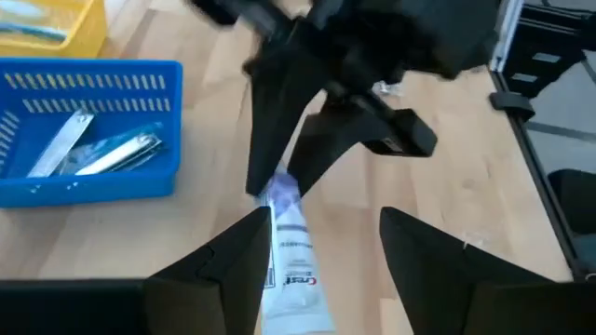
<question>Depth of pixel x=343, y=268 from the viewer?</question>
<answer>Somewhere near 24.8 cm.</answer>
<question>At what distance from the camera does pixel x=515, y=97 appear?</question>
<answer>39.5 cm or so.</answer>
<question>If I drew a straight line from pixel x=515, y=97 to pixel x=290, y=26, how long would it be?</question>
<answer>Somewhere around 37.6 cm.</answer>
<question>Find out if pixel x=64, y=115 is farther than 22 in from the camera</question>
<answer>No</answer>
